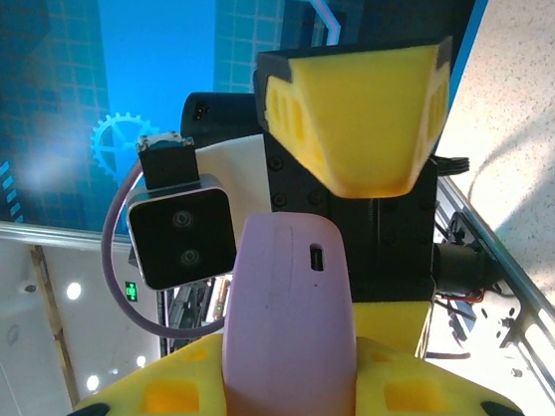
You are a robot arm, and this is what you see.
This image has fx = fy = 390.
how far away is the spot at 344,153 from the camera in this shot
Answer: 0.088 m from the camera.
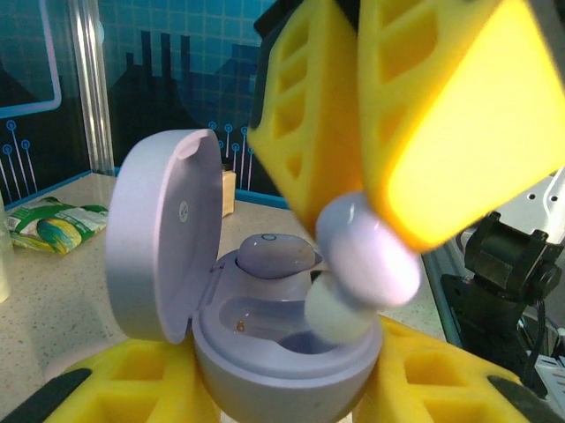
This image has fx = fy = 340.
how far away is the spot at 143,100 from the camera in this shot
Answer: 0.750 m from the camera.
